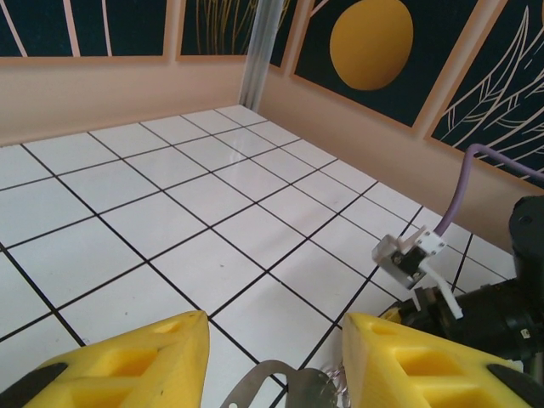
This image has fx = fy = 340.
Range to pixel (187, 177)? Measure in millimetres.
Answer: 537 millimetres
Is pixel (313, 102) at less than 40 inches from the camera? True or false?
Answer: true
